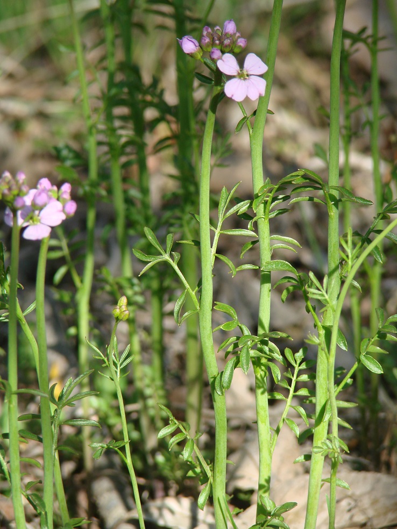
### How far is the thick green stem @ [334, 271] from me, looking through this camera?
25.1 cm

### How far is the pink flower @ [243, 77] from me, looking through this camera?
23.4 cm

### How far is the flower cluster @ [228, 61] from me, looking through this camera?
23.0 cm

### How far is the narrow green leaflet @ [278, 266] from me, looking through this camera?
24.8 cm

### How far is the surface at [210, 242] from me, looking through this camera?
24.6 cm

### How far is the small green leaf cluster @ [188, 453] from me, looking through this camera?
25.1 cm

